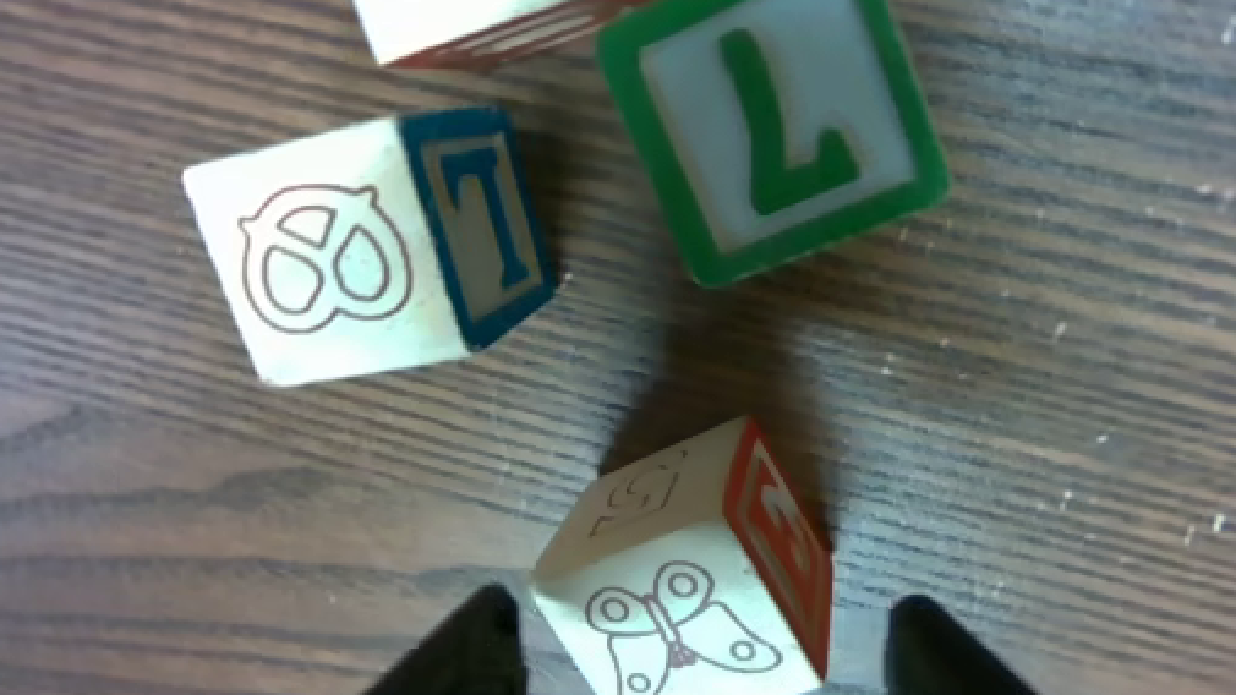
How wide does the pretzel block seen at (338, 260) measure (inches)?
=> Roughly 1.6 inches
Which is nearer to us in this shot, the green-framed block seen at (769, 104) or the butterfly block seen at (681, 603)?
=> The green-framed block
